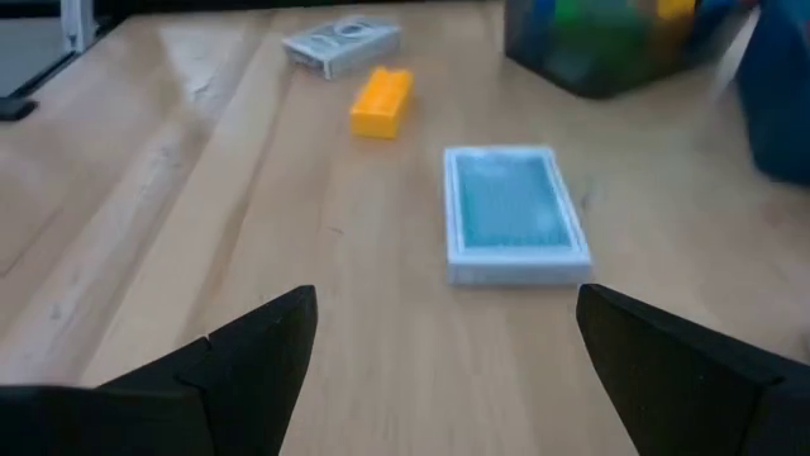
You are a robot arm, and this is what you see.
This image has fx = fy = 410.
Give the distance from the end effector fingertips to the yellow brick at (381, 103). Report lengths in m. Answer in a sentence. Measured from the fingertips, the yellow brick at (381, 103) is 0.213 m away.
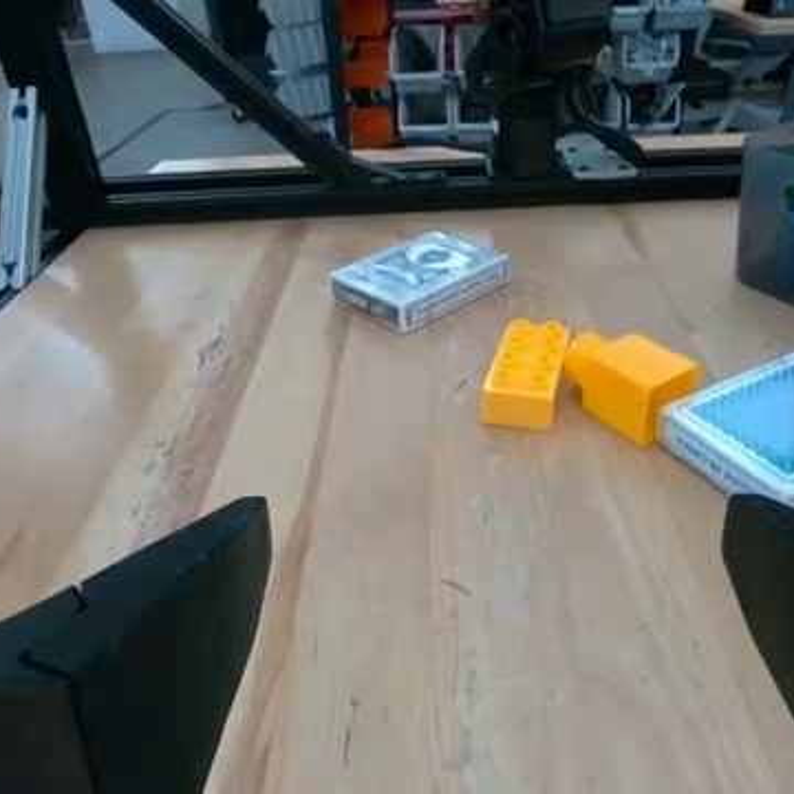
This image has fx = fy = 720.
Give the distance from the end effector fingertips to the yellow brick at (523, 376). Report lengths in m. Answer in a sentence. Measured from the fingertips, the yellow brick at (523, 376) is 0.223 m away.
